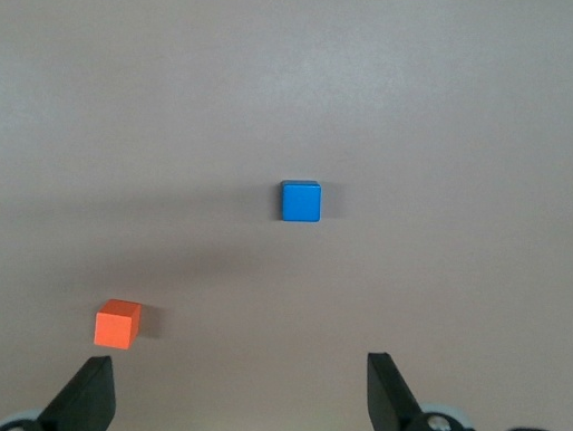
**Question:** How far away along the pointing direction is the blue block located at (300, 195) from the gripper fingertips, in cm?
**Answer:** 41.0 cm.

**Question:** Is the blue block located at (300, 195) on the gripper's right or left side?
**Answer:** Right.

